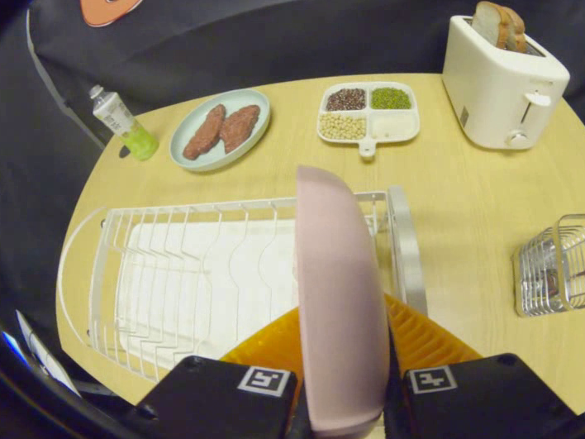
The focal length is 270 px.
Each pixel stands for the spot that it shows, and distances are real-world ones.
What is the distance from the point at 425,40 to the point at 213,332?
0.71m

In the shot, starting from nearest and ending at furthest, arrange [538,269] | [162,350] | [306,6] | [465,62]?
[538,269]
[465,62]
[162,350]
[306,6]

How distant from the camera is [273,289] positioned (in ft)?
1.01

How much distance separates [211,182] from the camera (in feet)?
1.41

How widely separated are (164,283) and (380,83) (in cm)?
55.6

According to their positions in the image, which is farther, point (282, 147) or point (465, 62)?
point (282, 147)

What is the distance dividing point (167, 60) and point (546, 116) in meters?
0.80

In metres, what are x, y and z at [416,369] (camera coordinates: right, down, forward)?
(0.035, 0.056, 0.064)

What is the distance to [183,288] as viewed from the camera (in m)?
0.34

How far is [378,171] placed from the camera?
0.36 m

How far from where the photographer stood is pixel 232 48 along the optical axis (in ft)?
1.58

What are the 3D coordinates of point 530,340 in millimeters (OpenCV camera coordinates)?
(261, 181, 184)

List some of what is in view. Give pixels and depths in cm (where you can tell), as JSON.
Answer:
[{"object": "dish rack", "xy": [187, 263], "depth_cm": 35.6}, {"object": "tabletop", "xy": [477, 188], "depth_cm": 30.2}, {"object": "wire basket", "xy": [566, 267]}, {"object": "grey plate", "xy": [406, 246], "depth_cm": 18.7}, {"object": "pink plate", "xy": [340, 304]}]

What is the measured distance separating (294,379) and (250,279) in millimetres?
257

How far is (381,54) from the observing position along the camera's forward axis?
456mm

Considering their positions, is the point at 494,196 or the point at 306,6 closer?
the point at 494,196

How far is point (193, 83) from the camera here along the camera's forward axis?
58.8cm

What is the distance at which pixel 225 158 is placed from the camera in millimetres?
417
